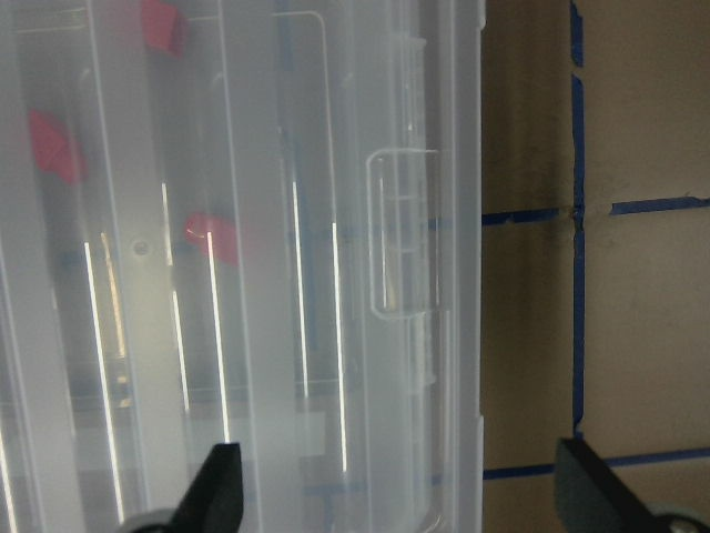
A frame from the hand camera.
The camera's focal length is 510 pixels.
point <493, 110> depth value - 0.43 metres
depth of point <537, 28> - 0.42 metres
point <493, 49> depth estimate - 0.42 metres
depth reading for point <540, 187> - 0.44 metres
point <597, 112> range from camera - 0.43 metres
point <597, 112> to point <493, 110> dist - 0.09 metres
